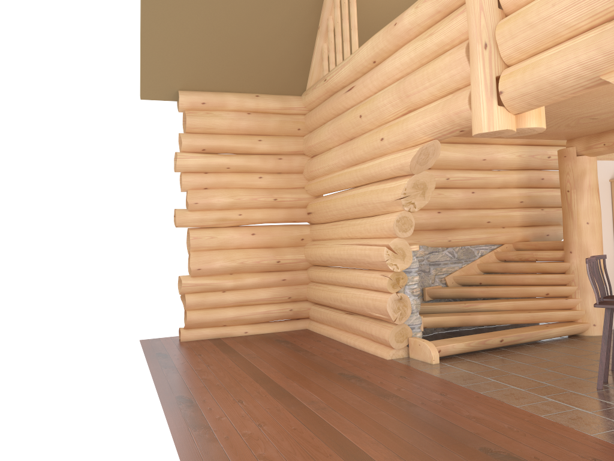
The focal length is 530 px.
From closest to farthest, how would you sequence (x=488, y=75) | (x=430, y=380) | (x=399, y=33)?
(x=488, y=75) → (x=430, y=380) → (x=399, y=33)

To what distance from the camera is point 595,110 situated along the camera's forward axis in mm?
6385

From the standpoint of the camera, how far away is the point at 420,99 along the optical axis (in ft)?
20.9

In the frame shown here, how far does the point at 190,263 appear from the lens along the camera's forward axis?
924 cm

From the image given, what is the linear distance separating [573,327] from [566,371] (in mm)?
2070

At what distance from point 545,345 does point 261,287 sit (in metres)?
4.80

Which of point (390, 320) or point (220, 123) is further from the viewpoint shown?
point (220, 123)

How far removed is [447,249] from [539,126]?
13.3 ft

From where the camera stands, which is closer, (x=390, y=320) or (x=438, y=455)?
(x=438, y=455)

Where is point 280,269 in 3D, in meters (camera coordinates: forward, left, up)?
(9.87, 0.50, -0.73)

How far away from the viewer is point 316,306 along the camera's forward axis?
9.87 metres

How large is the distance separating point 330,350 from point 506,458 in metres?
4.23

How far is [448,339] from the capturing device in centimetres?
732

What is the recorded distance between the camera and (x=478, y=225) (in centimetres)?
915

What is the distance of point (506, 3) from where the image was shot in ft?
16.4

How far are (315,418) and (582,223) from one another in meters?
5.64

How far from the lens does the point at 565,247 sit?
332 inches

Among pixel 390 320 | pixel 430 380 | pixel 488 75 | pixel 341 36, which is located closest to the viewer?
pixel 488 75

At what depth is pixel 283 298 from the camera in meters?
9.86

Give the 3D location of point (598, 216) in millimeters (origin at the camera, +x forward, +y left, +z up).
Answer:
(8237, -4519, 218)

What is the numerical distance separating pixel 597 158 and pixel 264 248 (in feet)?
19.0

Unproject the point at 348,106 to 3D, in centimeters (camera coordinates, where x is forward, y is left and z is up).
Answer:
(838, -66, 195)

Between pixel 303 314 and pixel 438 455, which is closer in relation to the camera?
pixel 438 455
